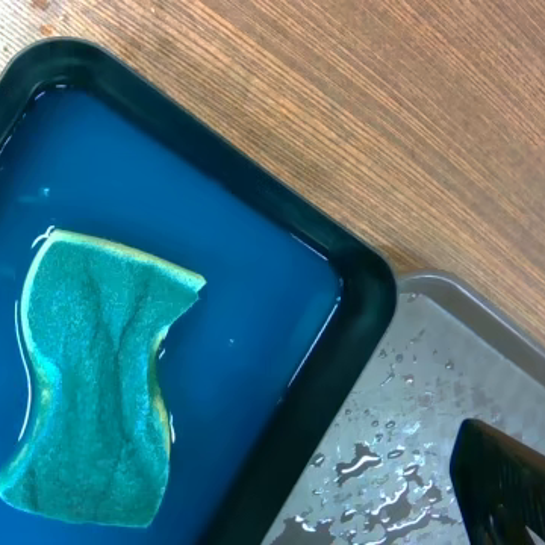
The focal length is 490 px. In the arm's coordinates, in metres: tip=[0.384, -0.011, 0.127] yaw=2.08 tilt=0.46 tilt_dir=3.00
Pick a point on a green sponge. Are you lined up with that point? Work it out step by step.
Green sponge: pixel (105, 300)
Where the gripper would land: (128, 333)
Gap right in the image ≈ -0.009 m
Gap up in the image ≈ 0.014 m
Image right, in the arm's axes = (cos(yaw), sin(yaw)) = (cos(2.08), sin(2.08)) = (-0.487, 0.873)
Image up, in the arm's axes = (-sin(yaw), cos(yaw)) = (-0.873, -0.487)
Move = gap right × image right + gap up × image up = -0.009 × (-0.487, 0.873) + 0.014 × (-0.873, -0.487) = (-0.008, -0.015) m
Target = tip + move = (0.384, -0.011) + (-0.008, -0.015) = (0.376, -0.026) m
Distance to move = √((-0.008)² + (-0.015)²) = 0.017 m
Lined up (within 0.02 m)? 0.017 < 0.02, so yes
